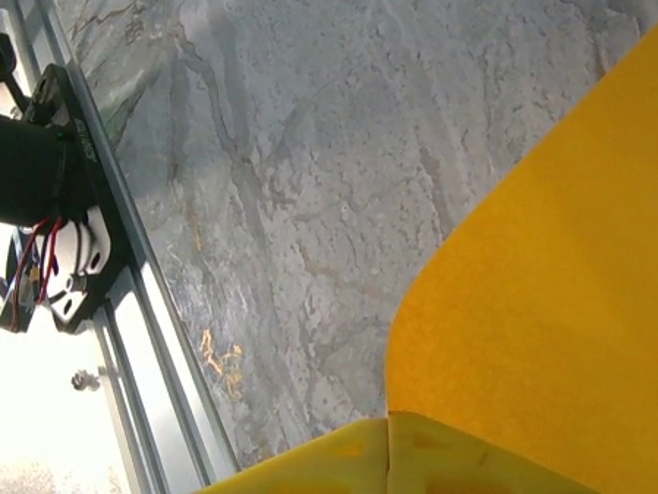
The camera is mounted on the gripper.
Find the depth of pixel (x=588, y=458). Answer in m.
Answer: Approx. 0.126 m
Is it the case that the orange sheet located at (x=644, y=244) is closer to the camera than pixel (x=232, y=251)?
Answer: Yes
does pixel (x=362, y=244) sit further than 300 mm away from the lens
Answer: No
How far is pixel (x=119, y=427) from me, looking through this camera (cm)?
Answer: Approx. 28.4 cm
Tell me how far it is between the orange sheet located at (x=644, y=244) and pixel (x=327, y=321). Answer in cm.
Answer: Approx. 10.8 cm
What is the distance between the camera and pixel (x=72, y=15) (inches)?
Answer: Approx. 16.9 in
